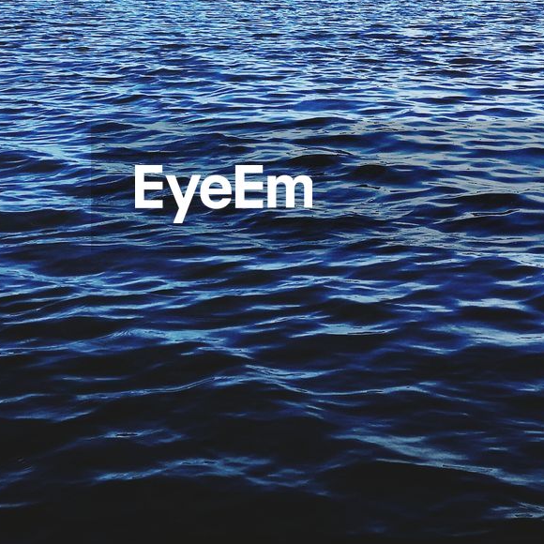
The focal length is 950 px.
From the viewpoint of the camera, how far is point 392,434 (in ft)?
21.5

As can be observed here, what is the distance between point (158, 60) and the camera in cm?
2777

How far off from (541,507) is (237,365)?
106 inches

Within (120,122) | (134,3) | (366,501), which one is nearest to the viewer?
(366,501)

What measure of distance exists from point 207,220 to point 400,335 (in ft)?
13.5

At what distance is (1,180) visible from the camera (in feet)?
43.2

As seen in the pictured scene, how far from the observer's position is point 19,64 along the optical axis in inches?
1046

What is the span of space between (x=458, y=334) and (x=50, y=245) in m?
4.69

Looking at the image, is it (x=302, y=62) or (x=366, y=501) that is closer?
(x=366, y=501)

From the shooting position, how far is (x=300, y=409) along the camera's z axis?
6890 mm

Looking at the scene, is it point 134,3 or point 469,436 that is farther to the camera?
point 134,3

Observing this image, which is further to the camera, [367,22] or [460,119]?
[367,22]

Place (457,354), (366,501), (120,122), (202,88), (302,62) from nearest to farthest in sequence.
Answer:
(366,501)
(457,354)
(120,122)
(202,88)
(302,62)

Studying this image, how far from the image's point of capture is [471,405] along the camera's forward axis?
22.8ft

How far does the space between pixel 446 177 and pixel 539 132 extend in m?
4.18

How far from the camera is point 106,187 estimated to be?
1298 cm

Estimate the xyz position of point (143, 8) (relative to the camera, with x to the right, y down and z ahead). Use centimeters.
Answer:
(-700, -1426, 5028)

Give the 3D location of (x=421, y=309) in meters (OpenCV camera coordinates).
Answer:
(1.36, 0.34, 8.70)

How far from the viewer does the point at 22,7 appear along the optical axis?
50.0 m

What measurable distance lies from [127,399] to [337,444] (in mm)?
1622

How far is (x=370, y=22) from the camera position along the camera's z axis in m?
40.2

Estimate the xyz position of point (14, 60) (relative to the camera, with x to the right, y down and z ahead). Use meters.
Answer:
(-7.58, -6.22, 27.40)

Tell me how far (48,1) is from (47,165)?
148ft
